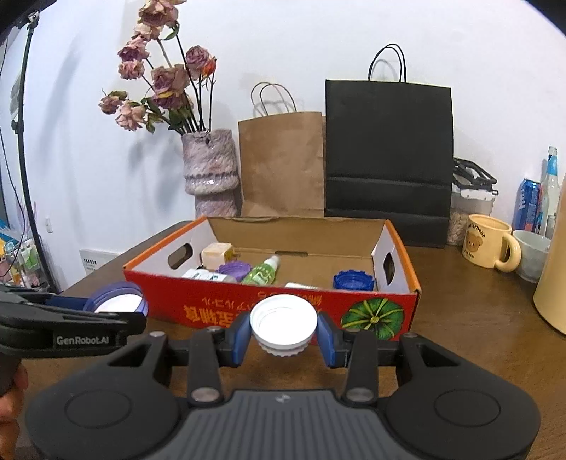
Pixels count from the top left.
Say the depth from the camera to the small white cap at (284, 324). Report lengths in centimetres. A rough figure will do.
I'd estimate 14 centimetres.
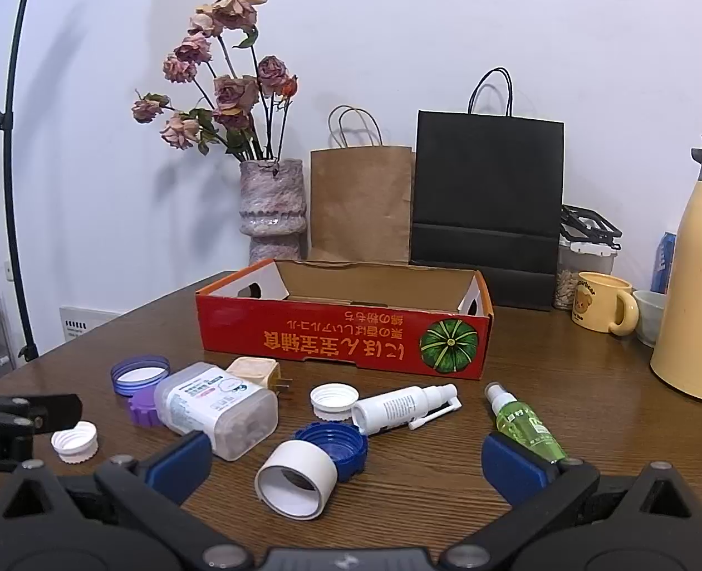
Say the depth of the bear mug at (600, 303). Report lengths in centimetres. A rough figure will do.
I'd estimate 55 centimetres.
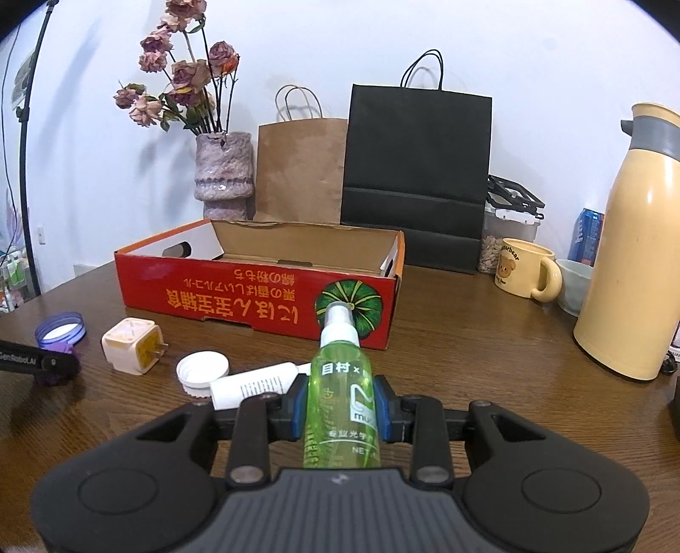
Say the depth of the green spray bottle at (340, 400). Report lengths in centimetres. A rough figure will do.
I'd estimate 12 centimetres.
